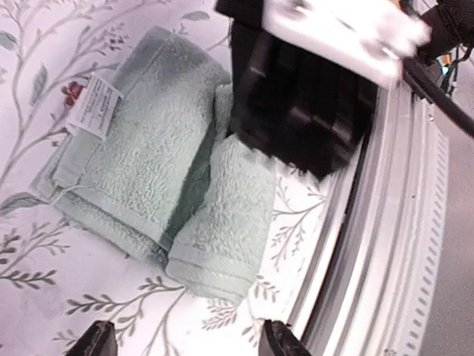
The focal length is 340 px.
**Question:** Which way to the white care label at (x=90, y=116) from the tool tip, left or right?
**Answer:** left

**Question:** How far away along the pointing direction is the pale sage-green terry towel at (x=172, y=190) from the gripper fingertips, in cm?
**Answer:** 10 centimeters

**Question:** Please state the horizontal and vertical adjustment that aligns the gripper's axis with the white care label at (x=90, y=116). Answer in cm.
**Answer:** 6 centimeters left and 3 centimeters up

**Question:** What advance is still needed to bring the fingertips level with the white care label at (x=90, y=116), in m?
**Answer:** 0.12 meters

